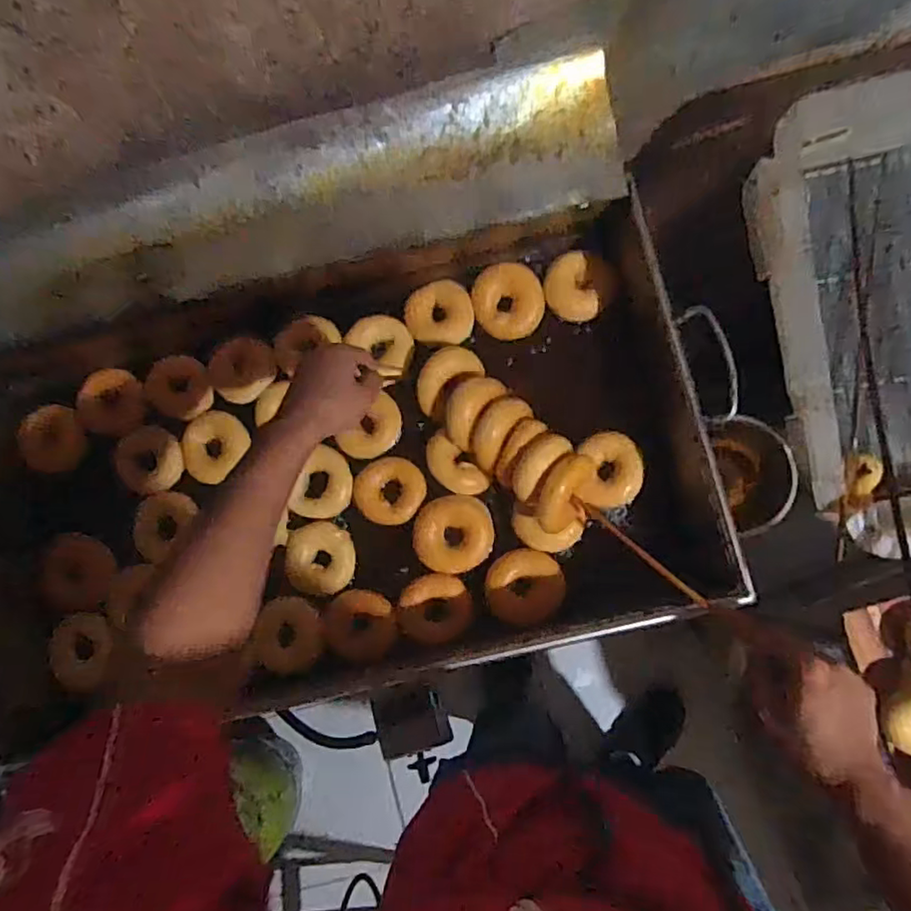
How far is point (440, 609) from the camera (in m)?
0.739
